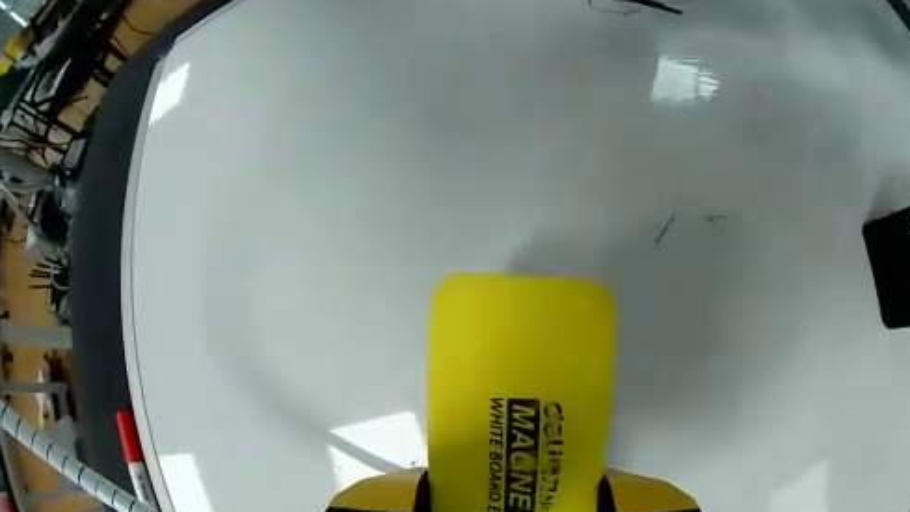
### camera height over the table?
It's 170 mm up.

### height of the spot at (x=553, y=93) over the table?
Its height is 0 mm.

